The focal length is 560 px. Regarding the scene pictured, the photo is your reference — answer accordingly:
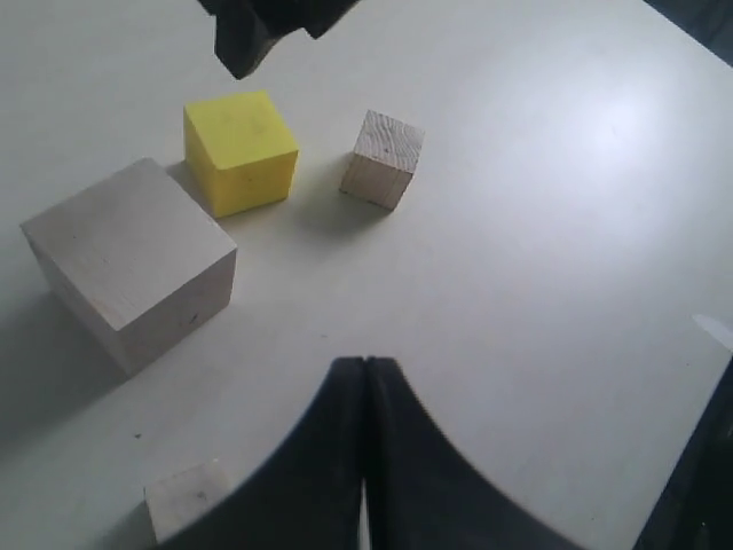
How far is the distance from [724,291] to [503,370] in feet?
0.810

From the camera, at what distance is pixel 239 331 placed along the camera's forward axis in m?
0.381

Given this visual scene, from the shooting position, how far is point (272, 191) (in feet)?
1.390

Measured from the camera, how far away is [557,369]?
0.430 meters

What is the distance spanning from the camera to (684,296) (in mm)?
499

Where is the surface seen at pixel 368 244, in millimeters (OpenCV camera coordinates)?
(3, -4, 443)

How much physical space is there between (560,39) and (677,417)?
0.426m

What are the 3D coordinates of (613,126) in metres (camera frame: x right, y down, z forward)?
(0.260, -0.128, 0.594)

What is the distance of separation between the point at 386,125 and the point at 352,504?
0.396 metres

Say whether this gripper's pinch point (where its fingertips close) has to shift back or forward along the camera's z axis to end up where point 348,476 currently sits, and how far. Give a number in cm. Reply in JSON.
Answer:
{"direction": "back", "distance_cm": 4.5}

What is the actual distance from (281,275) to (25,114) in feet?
0.742

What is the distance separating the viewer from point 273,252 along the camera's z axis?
1.372ft

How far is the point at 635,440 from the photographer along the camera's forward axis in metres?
0.416

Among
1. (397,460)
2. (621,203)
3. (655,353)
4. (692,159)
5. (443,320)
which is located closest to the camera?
(397,460)

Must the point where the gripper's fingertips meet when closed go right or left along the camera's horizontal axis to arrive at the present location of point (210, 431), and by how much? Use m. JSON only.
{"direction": "left", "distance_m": 0.096}

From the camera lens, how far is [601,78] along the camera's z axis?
0.633 meters

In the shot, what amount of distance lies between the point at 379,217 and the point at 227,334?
156 mm

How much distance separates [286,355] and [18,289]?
6.82 inches

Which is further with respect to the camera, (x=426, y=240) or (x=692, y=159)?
(x=692, y=159)

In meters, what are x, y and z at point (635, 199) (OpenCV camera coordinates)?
(0.260, -0.048, 0.546)

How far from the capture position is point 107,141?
1.410 feet

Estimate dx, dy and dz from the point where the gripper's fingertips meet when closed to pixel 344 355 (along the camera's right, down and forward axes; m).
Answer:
(-0.016, 0.042, 0.272)

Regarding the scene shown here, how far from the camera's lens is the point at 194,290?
32.1cm

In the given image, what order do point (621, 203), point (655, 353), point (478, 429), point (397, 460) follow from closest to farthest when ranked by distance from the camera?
1. point (397, 460)
2. point (478, 429)
3. point (655, 353)
4. point (621, 203)

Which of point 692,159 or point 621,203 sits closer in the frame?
point 621,203

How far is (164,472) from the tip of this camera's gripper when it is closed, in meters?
0.258

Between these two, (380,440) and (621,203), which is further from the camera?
(621,203)
